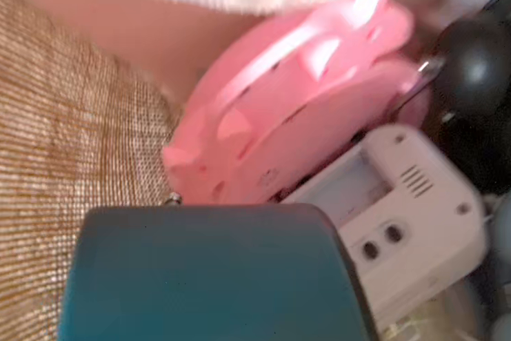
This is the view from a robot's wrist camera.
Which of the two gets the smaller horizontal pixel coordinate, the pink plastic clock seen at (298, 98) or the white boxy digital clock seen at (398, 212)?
the pink plastic clock
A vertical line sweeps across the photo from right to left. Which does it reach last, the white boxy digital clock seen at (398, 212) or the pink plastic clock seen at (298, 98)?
the pink plastic clock
